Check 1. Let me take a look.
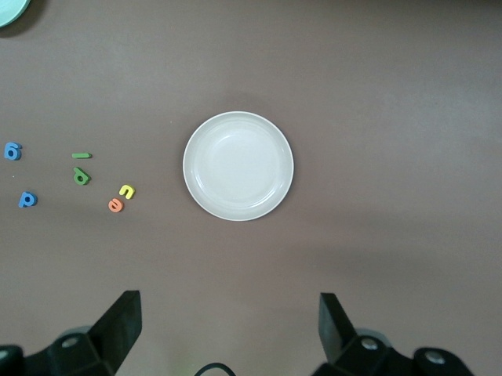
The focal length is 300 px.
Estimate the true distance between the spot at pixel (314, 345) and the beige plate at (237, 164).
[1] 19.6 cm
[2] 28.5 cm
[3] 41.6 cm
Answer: [3]
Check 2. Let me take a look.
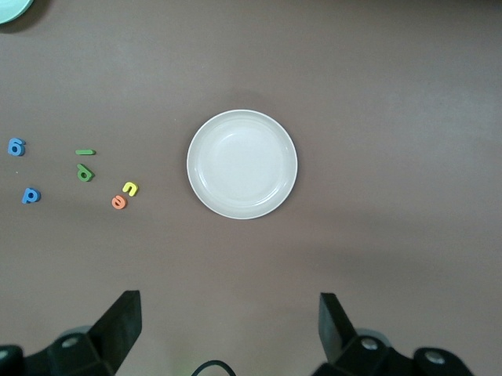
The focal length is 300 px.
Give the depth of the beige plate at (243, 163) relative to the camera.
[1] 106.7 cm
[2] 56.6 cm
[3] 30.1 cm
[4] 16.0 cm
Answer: [2]
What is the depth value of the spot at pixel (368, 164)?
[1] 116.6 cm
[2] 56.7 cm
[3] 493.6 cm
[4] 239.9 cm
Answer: [2]
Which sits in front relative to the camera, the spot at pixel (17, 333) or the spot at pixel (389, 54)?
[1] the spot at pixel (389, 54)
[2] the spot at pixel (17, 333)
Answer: [1]
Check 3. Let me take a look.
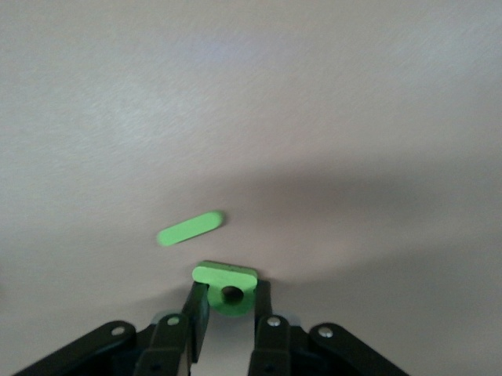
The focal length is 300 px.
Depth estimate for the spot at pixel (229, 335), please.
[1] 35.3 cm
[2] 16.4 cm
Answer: [2]
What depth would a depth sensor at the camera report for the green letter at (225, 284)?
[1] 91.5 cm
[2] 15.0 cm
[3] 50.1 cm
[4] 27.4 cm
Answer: [2]
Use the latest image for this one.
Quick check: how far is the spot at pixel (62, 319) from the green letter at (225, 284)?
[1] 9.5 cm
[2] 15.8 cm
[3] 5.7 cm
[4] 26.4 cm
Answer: [1]
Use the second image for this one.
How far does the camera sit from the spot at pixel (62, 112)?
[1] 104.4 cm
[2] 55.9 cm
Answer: [2]
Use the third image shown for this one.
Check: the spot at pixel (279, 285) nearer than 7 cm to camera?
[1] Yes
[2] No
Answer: [2]
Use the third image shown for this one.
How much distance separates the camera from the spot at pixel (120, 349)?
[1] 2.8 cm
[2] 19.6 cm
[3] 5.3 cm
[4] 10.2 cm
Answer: [4]
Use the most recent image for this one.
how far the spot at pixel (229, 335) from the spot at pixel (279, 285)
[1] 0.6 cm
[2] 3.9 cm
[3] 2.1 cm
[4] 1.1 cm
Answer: [2]
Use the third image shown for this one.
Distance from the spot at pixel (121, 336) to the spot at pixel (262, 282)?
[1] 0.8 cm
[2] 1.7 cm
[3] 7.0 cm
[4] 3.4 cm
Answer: [3]
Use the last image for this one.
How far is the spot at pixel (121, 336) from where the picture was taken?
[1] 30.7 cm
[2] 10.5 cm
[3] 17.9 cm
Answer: [2]
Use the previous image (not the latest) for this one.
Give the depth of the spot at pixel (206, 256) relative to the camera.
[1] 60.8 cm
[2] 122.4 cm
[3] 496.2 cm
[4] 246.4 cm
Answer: [1]
